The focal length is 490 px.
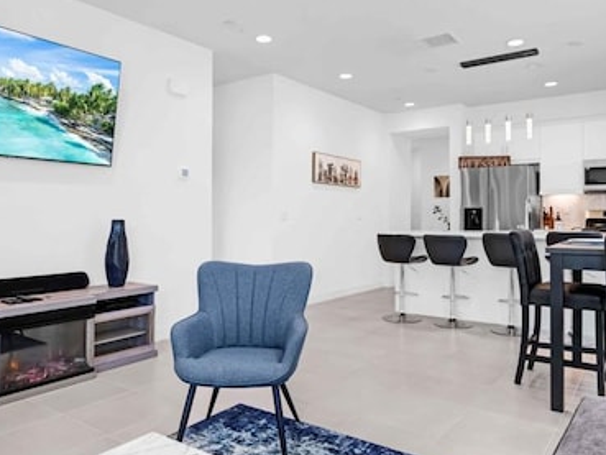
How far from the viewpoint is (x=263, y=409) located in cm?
292

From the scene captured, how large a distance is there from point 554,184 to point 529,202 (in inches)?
15.5

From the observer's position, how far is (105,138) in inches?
157

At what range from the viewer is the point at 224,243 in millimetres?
6335

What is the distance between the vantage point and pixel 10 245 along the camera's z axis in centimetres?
352

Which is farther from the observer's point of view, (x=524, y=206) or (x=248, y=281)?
(x=524, y=206)

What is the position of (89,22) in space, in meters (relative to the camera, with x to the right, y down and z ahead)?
(-1.71, -1.66, 3.97)

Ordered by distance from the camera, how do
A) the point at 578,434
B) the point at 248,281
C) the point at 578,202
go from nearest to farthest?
the point at 578,434
the point at 248,281
the point at 578,202

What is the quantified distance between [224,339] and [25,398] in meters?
1.44

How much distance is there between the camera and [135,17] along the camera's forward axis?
4.17 meters

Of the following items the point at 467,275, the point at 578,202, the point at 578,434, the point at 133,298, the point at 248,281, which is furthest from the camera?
the point at 578,202

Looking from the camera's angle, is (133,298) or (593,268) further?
(133,298)

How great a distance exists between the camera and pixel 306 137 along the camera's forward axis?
6.28 metres

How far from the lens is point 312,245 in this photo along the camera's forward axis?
252 inches

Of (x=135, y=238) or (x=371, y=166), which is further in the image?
(x=371, y=166)

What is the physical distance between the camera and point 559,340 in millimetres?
2903

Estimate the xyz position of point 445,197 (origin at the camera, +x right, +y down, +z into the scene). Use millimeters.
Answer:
(2628, -551, 8857)

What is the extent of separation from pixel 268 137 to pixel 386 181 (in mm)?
2729

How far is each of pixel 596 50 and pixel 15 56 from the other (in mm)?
5090

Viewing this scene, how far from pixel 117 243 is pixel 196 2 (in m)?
2.00

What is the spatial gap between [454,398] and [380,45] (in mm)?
3306

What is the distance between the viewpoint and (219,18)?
13.7ft

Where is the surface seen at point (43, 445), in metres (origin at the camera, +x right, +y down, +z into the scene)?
(-1.27, 1.07, 2.50)
